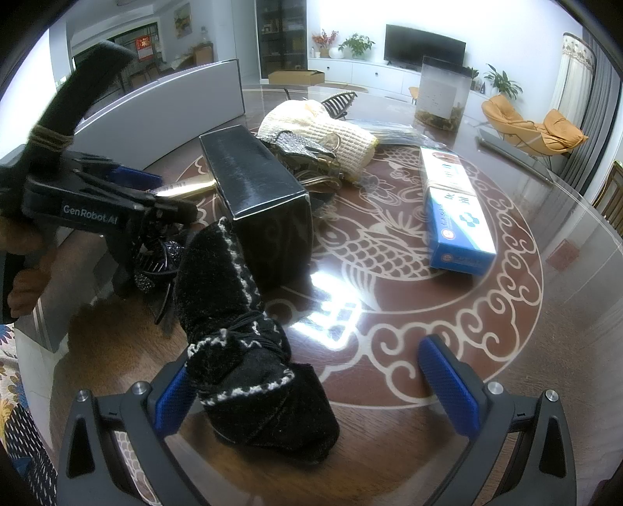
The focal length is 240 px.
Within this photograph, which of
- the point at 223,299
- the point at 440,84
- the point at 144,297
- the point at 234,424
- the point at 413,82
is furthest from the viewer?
the point at 413,82

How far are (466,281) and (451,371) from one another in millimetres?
107

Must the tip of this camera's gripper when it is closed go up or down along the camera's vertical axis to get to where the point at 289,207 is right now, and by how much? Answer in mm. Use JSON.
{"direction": "up", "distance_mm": 65}

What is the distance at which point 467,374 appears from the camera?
0.074 m

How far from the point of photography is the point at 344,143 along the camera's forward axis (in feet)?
0.656

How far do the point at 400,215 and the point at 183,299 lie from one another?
0.182 m

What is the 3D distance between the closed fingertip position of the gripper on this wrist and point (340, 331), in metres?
0.019

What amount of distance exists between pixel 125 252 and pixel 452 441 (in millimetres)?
246

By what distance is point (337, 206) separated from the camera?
0.678 ft

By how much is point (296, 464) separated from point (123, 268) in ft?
0.591

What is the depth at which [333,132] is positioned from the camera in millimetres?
200

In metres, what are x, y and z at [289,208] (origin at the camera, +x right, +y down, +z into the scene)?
(-0.012, -0.029, 0.111)

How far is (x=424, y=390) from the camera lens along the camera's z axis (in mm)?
116

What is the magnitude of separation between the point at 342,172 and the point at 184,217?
15.1cm

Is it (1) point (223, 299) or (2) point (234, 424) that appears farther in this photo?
(1) point (223, 299)

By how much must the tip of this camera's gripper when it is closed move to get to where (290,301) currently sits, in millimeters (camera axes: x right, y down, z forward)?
(-16, -15, 24)

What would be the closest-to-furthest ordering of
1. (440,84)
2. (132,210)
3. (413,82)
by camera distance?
(132,210)
(440,84)
(413,82)

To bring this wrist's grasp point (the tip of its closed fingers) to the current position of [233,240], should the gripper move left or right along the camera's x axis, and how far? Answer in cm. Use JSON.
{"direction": "left", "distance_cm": 3.7}

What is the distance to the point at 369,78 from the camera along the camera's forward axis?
7.163 feet

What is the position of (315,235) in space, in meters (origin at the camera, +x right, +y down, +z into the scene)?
(0.002, -0.026, 0.187)

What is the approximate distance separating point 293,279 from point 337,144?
13.1cm

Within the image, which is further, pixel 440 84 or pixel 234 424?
pixel 440 84

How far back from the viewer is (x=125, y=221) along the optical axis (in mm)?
125

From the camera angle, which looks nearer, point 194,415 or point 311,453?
point 311,453

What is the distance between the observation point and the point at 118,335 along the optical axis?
134mm

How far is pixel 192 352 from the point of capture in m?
0.072

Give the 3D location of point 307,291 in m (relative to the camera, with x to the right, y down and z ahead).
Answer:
(-0.004, 0.015, 0.158)
